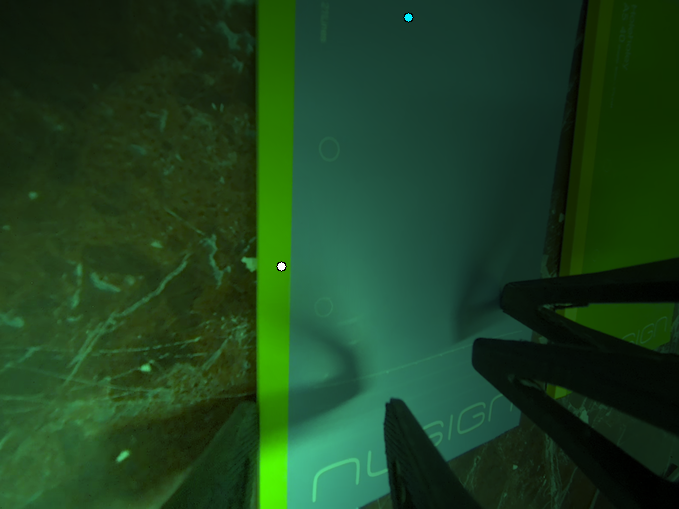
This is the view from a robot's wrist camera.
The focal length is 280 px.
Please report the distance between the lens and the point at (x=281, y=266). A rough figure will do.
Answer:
9cm.
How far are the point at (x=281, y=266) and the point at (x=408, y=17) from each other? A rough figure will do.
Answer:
9cm.
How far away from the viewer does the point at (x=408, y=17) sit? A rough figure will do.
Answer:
10cm.
